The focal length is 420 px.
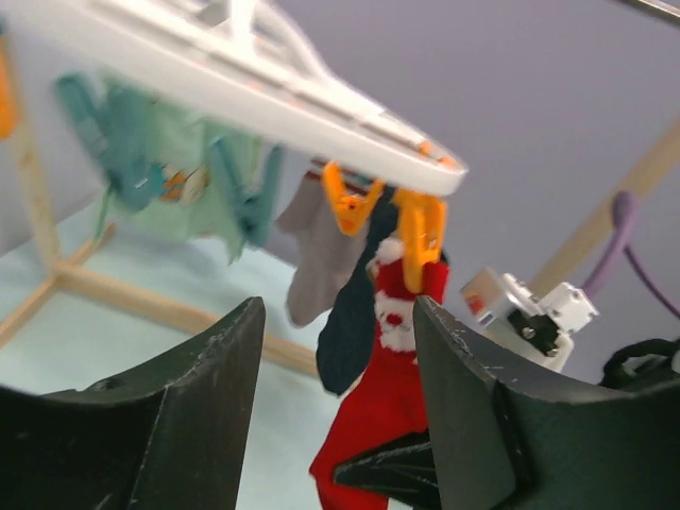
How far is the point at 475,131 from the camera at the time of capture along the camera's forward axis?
576 mm

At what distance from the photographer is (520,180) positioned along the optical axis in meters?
0.59

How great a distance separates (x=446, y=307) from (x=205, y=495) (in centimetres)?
71.3

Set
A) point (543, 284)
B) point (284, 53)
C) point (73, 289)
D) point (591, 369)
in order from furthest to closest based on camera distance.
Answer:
point (591, 369), point (73, 289), point (543, 284), point (284, 53)

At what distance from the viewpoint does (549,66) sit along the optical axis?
0.51 metres

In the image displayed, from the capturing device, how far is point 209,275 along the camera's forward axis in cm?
70.3

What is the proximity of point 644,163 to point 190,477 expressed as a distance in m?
0.42

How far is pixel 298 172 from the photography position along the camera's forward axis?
69.4cm

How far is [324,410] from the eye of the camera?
600 millimetres

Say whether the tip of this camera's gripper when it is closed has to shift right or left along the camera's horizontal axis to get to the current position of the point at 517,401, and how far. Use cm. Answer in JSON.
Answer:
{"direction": "right", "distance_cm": 2.9}

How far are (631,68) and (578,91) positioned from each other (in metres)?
0.06

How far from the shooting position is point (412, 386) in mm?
259

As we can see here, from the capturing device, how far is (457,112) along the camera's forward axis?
22.38 inches

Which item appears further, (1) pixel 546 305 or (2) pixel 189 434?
(1) pixel 546 305

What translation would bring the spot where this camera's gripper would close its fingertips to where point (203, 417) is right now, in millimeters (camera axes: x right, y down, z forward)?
(-26, 16, -64)

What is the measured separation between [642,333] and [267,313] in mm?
612

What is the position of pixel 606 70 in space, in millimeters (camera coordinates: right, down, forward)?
(316, -214, 493)

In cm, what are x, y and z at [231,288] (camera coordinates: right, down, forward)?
(-18.3, 6.1, 69.9)

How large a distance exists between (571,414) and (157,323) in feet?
2.09

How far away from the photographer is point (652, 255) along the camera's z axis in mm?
596

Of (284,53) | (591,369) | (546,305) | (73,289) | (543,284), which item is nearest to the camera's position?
(546,305)

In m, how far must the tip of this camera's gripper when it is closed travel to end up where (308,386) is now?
0.51

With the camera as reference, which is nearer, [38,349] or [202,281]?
[38,349]

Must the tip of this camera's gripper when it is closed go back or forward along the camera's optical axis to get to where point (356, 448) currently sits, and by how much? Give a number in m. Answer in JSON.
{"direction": "forward", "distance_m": 0.126}

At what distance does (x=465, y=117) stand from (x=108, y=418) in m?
0.59

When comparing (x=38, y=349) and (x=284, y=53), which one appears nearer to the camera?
(x=284, y=53)

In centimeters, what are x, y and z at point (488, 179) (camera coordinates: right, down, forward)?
(21.5, -10.6, 60.7)
